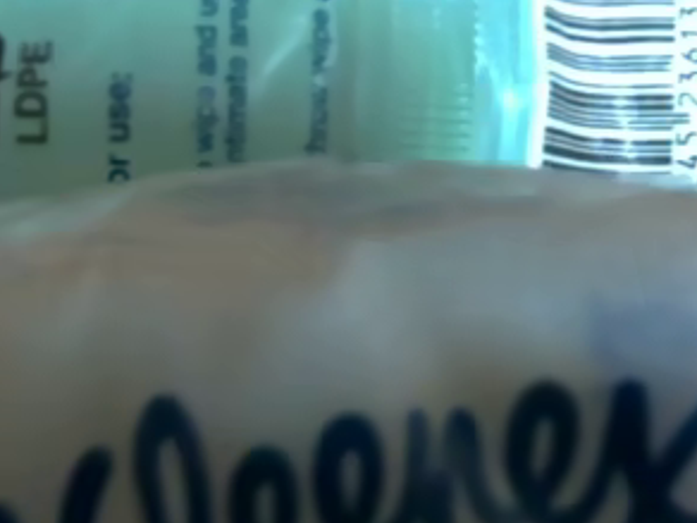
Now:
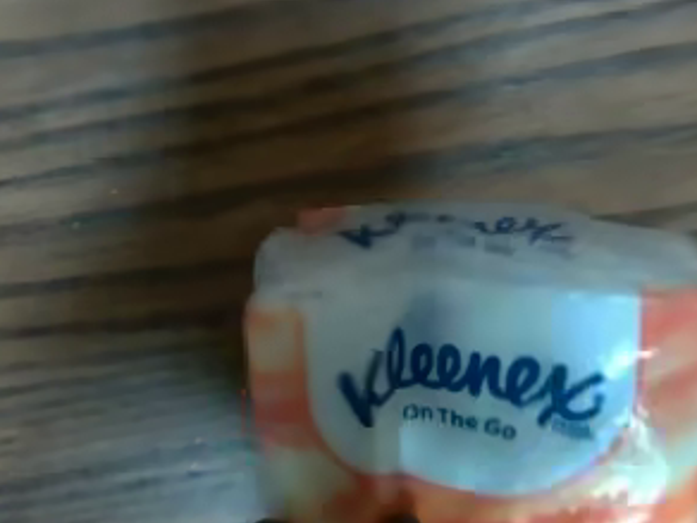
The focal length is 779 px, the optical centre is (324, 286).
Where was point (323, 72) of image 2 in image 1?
out of view
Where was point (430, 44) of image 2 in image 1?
out of view
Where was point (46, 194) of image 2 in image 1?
out of view
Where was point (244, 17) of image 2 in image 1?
out of view
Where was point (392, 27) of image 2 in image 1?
out of view
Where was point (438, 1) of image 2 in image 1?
out of view
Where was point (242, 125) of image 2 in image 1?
out of view
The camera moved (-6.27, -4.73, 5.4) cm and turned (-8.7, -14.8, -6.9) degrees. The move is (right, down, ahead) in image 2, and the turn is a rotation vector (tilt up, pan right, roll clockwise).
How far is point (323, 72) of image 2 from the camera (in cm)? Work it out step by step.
Match in image 1: out of view, so can't triangulate
Depth by eye ≈ 9.3 cm
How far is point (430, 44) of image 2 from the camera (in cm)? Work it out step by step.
Match in image 1: out of view, so can't triangulate
Depth by eye ≈ 9.3 cm
